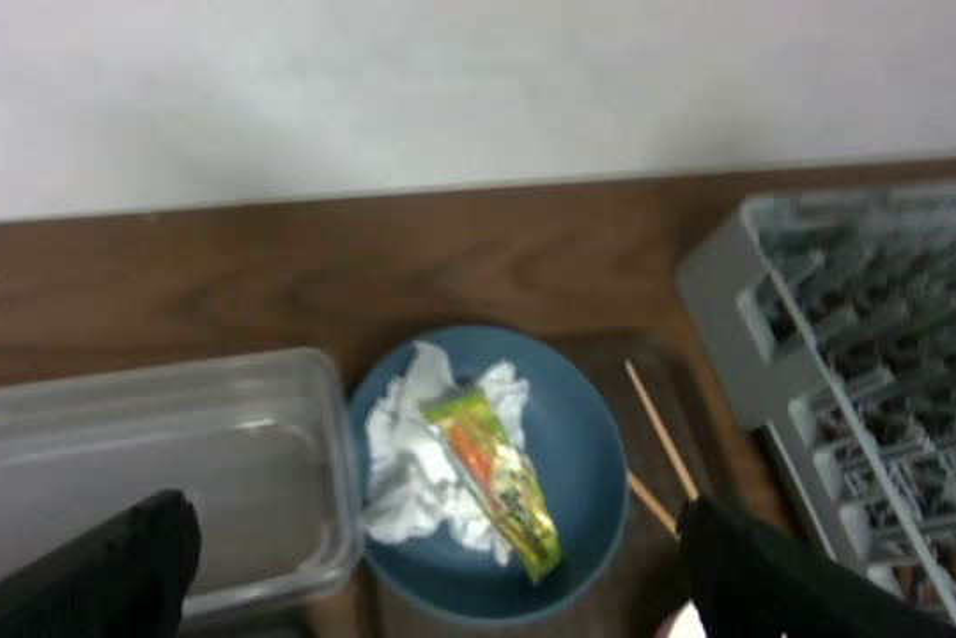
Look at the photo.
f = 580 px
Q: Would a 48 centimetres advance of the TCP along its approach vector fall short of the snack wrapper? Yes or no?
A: no
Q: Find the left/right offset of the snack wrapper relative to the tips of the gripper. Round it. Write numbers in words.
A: right by four centimetres
